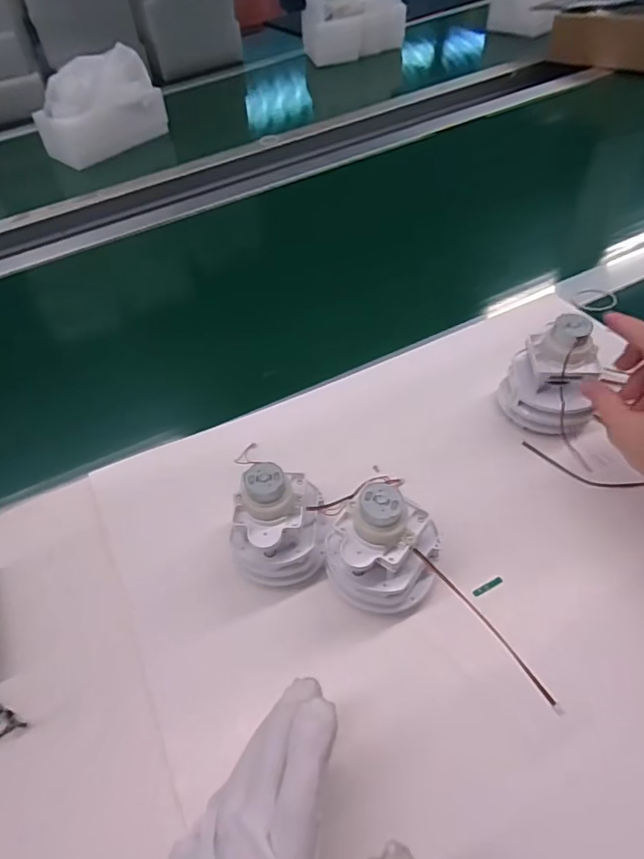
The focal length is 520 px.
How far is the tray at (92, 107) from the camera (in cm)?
93.6
